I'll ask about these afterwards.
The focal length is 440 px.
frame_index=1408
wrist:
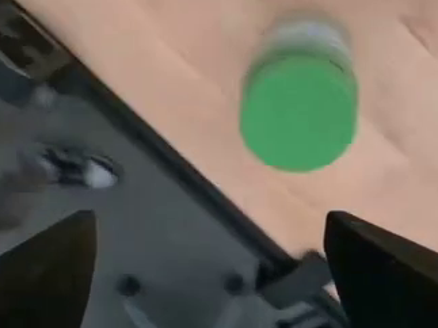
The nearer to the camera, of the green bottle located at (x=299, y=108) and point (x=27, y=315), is point (x=27, y=315).
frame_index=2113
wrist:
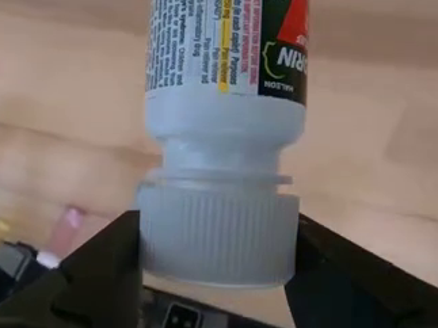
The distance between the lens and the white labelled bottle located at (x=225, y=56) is 8.2 cm.
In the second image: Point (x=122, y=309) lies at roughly 7.9 cm from the camera.
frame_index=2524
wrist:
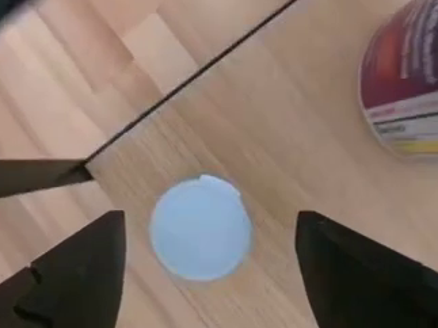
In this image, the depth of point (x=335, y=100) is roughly 17.9 cm.
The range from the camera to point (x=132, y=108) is 21.8 cm.
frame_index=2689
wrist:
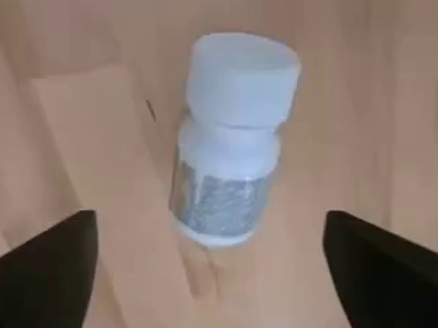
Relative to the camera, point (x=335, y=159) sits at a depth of 17.4 cm.
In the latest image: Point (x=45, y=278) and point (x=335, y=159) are 12.8 cm apart.
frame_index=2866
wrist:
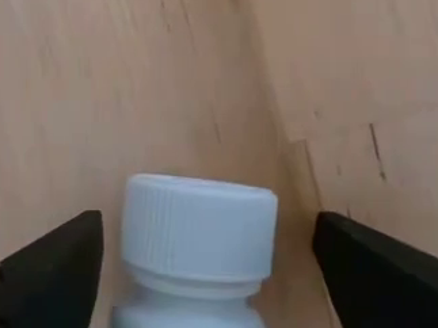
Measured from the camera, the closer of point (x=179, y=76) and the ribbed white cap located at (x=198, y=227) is the ribbed white cap located at (x=198, y=227).
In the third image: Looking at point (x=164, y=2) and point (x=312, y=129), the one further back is point (x=164, y=2).
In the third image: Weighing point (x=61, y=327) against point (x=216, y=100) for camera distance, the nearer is point (x=61, y=327).
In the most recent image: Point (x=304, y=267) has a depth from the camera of 11.5 cm.
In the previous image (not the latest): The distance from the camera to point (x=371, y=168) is 17.5 cm.
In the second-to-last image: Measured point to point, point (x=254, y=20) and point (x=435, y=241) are 12.0 cm apart.
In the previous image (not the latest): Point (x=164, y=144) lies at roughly 17.8 cm from the camera.
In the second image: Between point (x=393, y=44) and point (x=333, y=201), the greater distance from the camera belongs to point (x=333, y=201).
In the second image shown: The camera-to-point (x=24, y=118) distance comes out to 32.6 cm.
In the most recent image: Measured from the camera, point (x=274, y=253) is 11.5 cm away.
